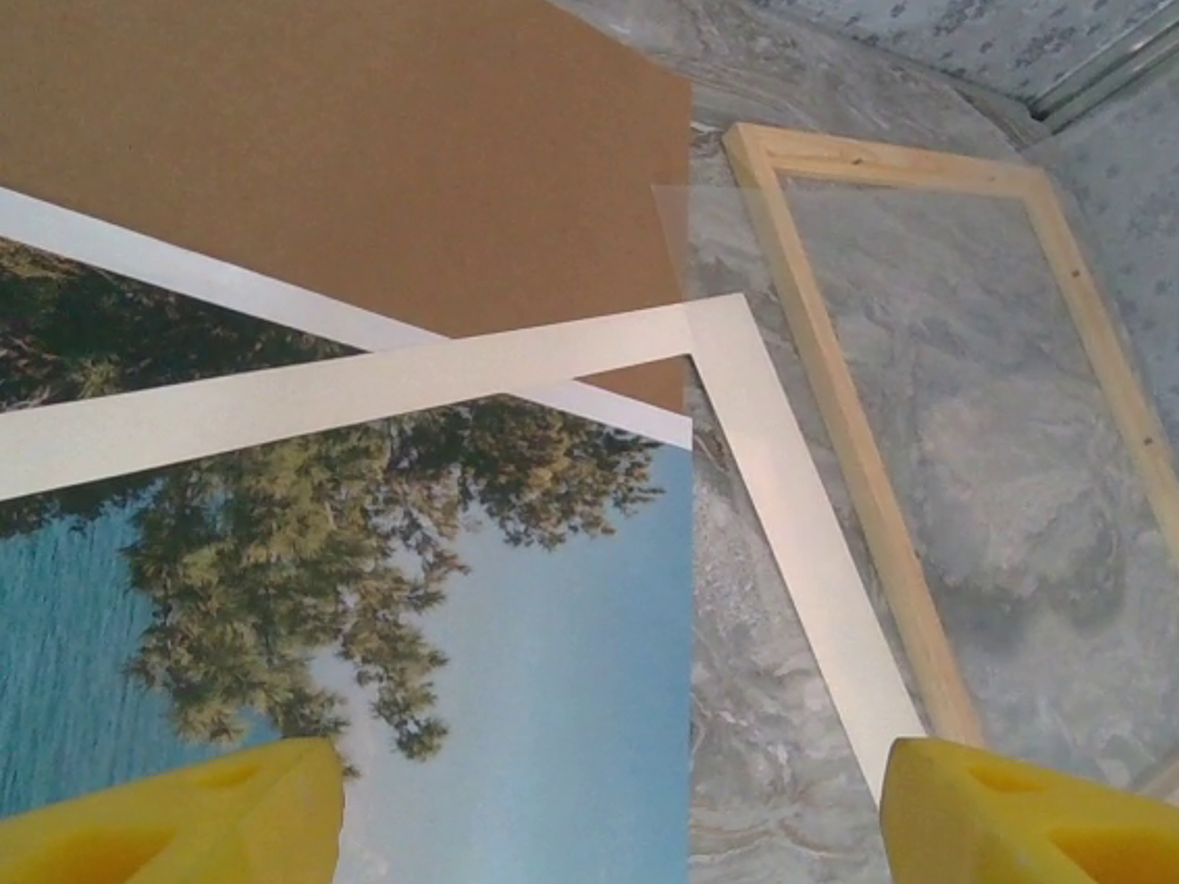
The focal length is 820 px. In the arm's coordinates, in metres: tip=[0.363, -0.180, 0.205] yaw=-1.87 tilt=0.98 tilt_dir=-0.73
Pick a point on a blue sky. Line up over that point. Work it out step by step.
Blue sky: at (522, 851)
Where the gripper would land: (284, 814)
Offset right in the picture ≈ 0.079 m
Offset up in the picture ≈ -0.010 m
Picture right, in the arm's axes = (cos(yaw), sin(yaw)) = (cos(-1.87), sin(-1.87)) = (-0.295, -0.956)
Picture up, in the arm's axes = (-sin(yaw), cos(yaw)) = (0.956, -0.295)
Move = offset right × picture right + offset up × picture up = 0.079 × (-0.295, -0.956) + (-0.010) × (0.956, -0.295) = (-0.033, -0.073) m
Goal = tip + move = (0.363, -0.180) + (-0.033, -0.073) = (0.330, -0.253) m
Distance to move = √((-0.033)² + (-0.073)²) = 0.080 m
Lined up to begin with (within 0.02 m)? 0.080 ≥ 0.02, so no
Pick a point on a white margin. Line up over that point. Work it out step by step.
White margin: at (34, 450)
Where the gripper would land: (284, 814)
Offset right in the picture ≈ -0.084 m
Offset up in the picture ≈ 0.096 m
Picture right, in the arm's axes = (cos(yaw), sin(yaw)) = (cos(-1.87), sin(-1.87)) = (-0.295, -0.956)
Picture up, in the arm's axes = (-sin(yaw), cos(yaw)) = (0.956, -0.295)
Move = offset right × picture right + offset up × picture up = -0.084 × (-0.295, -0.956) + 0.096 × (0.956, -0.295) = (0.117, 0.052) m
Goal = tip + move = (0.363, -0.180) + (0.117, 0.052) = (0.480, -0.128) m
Distance to move = √(0.117² + 0.052²) = 0.128 m
Lined up to begin with (within 0.02 m)? 0.128 ≥ 0.02, so no
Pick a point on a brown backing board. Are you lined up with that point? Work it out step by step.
Brown backing board: at (408, 148)
Where the gripper would land: (284, 814)
Offset right in the picture ≈ 0.010 m
Offset up in the picture ≈ 0.255 m
Picture right, in the arm's axes = (cos(yaw), sin(yaw)) = (cos(-1.87), sin(-1.87)) = (-0.295, -0.956)
Picture up, in the arm's axes = (-sin(yaw), cos(yaw)) = (0.956, -0.295)
Move = offset right × picture right + offset up × picture up = 0.010 × (-0.295, -0.956) + 0.255 × (0.956, -0.295) = (0.241, -0.085) m
Goal = tip + move = (0.363, -0.180) + (0.241, -0.085) = (0.604, -0.265) m
Distance to move = √(0.241² + (-0.085)²) = 0.256 m
Lined up (within 0.02 m)? 0.256 ≥ 0.02, so no
